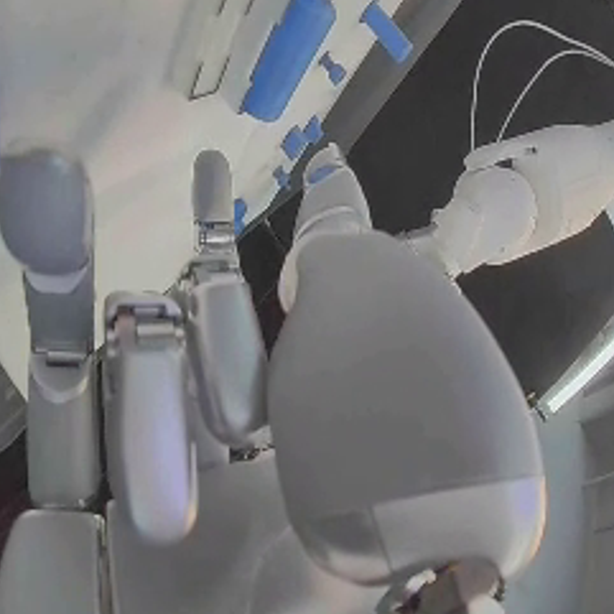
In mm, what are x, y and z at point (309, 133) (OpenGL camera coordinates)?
(4, 137, -323)

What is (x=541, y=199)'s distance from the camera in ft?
1.030

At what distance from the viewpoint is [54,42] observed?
6.8 cm

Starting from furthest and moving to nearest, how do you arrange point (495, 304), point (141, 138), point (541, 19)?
point (495, 304)
point (541, 19)
point (141, 138)

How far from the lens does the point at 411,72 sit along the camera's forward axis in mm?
660

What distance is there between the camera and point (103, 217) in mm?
161

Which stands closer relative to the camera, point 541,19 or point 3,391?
point 3,391

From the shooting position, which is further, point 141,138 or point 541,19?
point 541,19

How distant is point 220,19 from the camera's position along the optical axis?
0.344 ft

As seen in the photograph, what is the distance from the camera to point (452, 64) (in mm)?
608

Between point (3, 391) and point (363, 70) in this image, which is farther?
point (363, 70)

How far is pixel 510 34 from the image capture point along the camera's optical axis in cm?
53.1

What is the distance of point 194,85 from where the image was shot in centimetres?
12.6

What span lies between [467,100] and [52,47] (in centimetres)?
75.8

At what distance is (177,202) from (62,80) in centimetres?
14.8

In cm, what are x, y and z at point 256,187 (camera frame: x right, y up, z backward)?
(-5.7, 10.8, -37.3)

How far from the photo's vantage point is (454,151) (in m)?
0.695

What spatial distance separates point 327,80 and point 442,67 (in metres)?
0.493

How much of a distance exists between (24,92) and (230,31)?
0.260 ft

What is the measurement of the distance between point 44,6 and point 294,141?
9.95 inches

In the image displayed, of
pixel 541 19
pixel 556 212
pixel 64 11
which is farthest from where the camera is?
pixel 541 19

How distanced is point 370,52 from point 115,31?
12.75 inches

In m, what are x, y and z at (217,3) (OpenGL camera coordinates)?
(-0.031, 0.085, -0.098)
